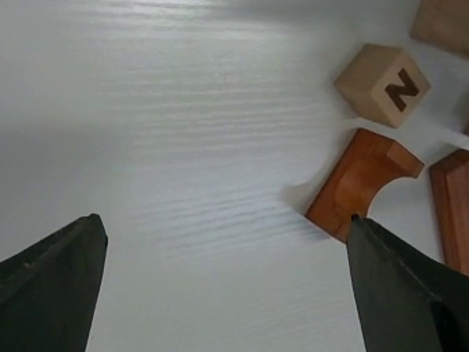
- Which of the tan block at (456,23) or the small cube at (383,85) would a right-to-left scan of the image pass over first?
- The tan block
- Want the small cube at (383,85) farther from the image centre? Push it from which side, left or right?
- Left
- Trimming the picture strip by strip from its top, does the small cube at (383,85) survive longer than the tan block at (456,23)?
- Yes
